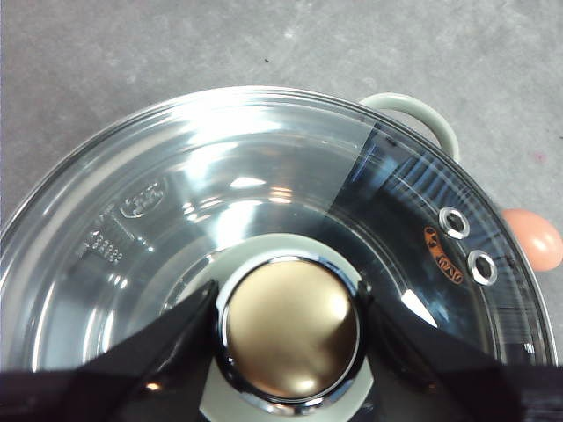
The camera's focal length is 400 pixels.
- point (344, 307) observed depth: 118 millimeters.
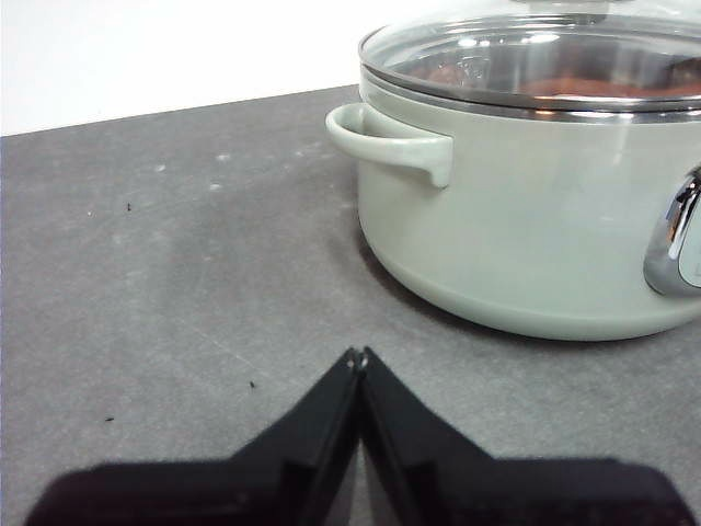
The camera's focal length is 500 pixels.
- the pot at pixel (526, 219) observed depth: 225 millimeters.
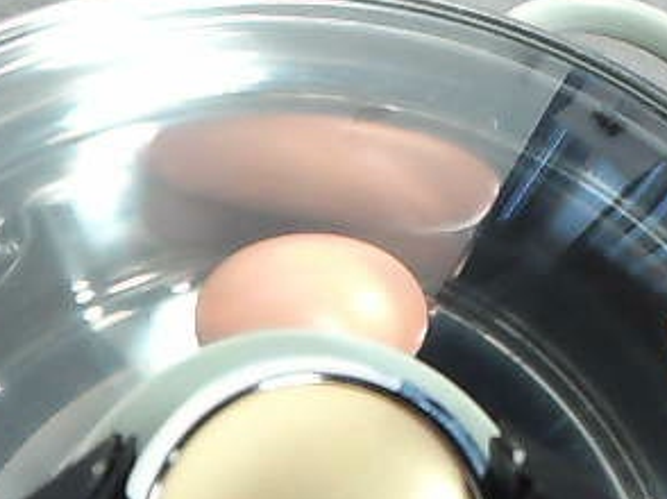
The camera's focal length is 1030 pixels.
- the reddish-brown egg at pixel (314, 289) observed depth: 212 millimeters.
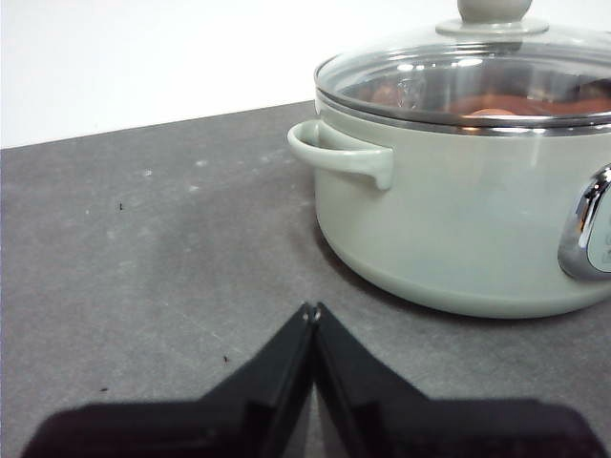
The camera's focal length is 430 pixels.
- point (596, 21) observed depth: 887 millimeters.
